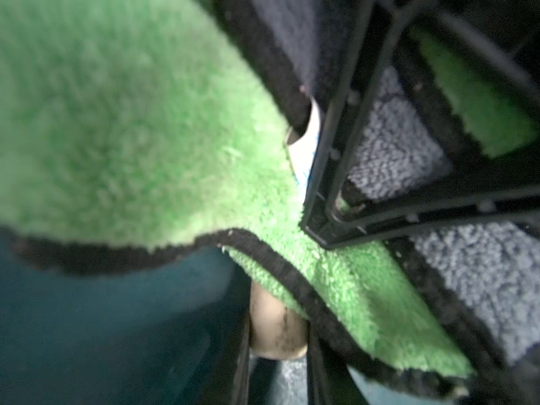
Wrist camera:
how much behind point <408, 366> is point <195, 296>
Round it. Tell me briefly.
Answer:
By about 0.03 metres.
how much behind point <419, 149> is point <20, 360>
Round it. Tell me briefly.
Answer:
By about 0.02 metres.
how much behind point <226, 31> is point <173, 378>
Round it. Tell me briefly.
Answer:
By about 0.03 metres.
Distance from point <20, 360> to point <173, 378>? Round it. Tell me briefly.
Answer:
roughly 0.05 metres
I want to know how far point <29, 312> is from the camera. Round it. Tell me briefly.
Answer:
Looks like 0.08 metres.
